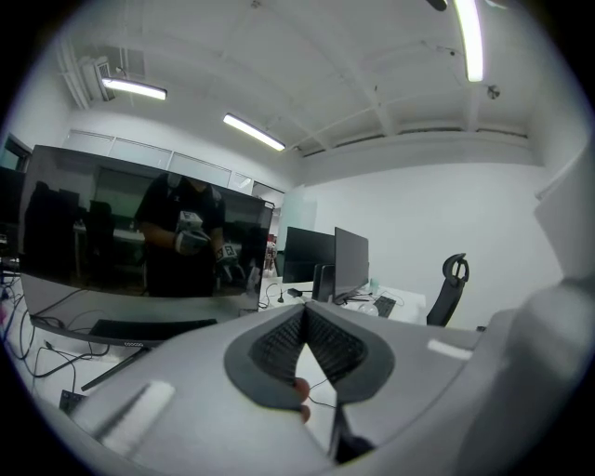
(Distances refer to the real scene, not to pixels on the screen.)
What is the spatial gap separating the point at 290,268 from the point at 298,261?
7.4 cm

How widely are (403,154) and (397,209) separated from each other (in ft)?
3.304

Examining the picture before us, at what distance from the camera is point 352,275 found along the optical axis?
0.790m

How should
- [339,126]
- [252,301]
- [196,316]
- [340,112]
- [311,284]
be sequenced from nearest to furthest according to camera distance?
[196,316] → [252,301] → [311,284] → [340,112] → [339,126]

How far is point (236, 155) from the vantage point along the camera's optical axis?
95.93 inches

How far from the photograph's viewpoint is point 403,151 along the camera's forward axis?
1.842m

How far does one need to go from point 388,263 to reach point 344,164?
2.098 metres

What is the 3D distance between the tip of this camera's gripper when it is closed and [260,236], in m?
0.257

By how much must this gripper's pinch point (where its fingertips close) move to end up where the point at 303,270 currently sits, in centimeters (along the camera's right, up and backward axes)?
(2.1, -17.1, -81.8)

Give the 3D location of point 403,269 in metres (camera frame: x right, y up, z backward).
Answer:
(1.480, -0.462, -1.710)

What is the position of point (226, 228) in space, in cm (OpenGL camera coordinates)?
(-15.6, 1.8, -28.0)

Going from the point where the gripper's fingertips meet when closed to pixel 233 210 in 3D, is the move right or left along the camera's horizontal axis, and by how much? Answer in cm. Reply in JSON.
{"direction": "left", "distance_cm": 15.1}

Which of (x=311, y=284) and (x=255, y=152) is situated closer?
(x=311, y=284)

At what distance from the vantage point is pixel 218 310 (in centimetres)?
27.8

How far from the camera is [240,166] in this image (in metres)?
2.521

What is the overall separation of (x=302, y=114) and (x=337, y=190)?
164.2 cm

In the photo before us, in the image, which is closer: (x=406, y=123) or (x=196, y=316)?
(x=196, y=316)

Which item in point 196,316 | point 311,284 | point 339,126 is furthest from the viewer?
point 339,126

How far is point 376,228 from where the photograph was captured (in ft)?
6.760

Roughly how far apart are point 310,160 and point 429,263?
3357 mm

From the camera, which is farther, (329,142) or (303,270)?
(329,142)

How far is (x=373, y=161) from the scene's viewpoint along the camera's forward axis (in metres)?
2.213

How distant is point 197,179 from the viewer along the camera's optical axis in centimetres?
22.9

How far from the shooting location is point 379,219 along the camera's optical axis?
2.028 metres

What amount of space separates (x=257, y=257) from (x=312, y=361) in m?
0.372

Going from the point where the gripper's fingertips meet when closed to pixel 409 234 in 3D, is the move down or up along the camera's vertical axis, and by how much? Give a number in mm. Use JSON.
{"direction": "up", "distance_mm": 83}

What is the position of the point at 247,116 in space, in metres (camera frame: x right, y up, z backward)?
(-1.076, 2.519, -2.301)
